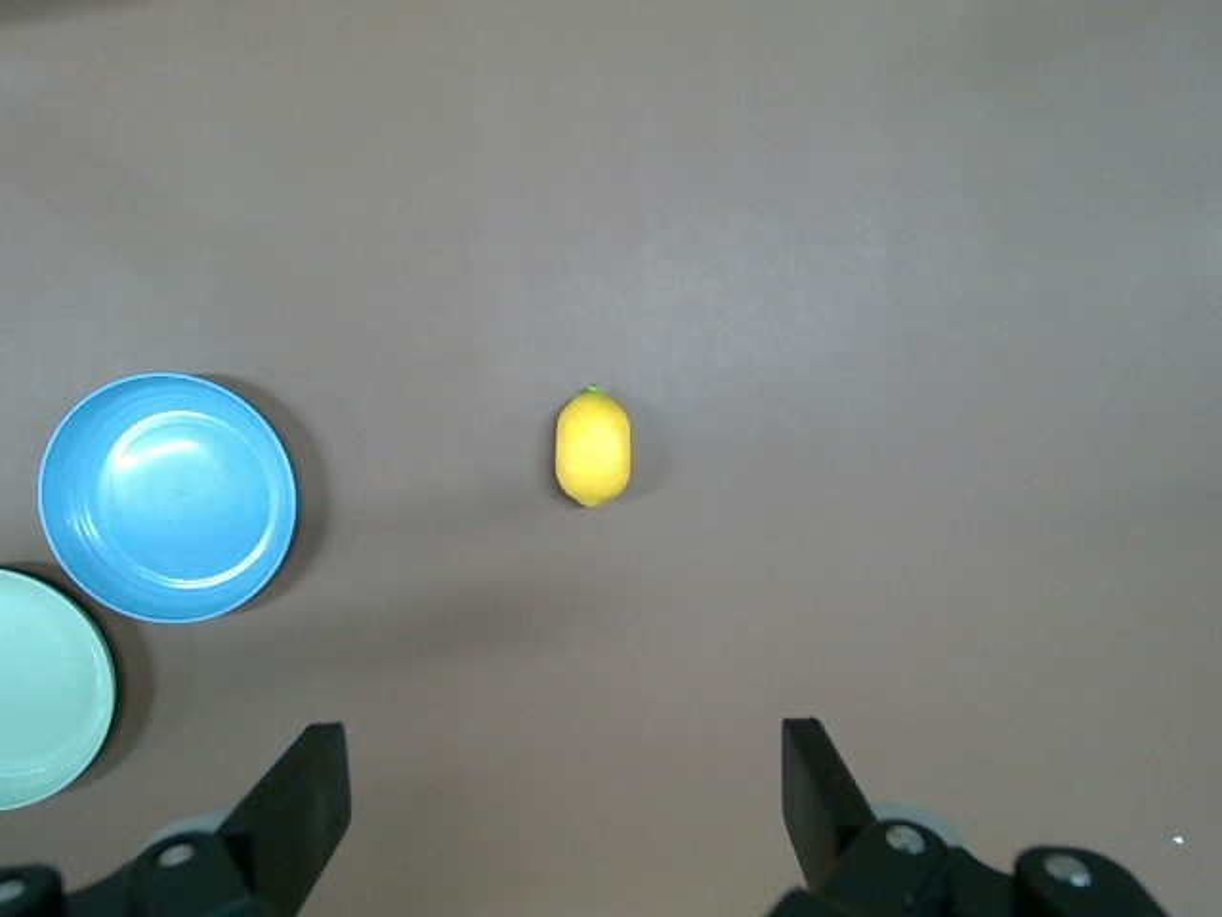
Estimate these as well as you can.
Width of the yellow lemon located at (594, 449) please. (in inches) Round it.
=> 2 inches.
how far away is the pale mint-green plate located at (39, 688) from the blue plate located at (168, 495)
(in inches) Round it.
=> 8 inches.
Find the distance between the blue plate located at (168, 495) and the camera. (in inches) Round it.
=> 23 inches.
